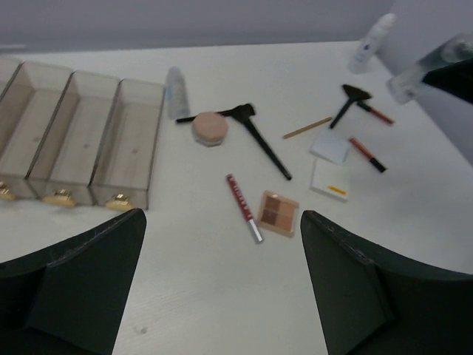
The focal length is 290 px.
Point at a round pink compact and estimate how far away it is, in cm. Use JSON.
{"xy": [209, 125], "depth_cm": 53.6}
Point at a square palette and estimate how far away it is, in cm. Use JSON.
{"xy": [278, 210], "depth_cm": 50.4}
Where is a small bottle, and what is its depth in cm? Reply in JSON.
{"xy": [176, 92], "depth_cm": 56.6}
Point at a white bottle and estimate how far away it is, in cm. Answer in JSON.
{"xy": [372, 42], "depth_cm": 71.4}
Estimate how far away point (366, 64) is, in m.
0.817
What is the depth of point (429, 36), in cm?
78.4
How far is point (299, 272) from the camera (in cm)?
46.1
